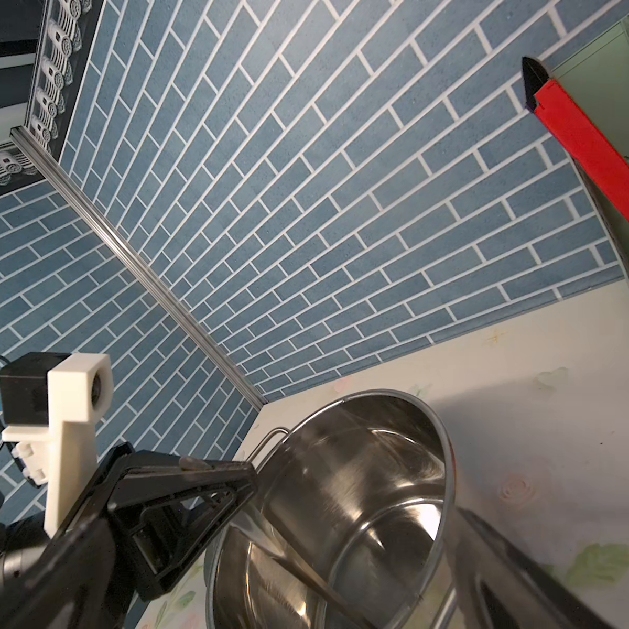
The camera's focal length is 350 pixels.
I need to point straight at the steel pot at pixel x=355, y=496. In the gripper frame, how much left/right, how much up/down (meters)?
0.110m right, then 0.299m down

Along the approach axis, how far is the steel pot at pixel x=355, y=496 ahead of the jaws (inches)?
~10.0in

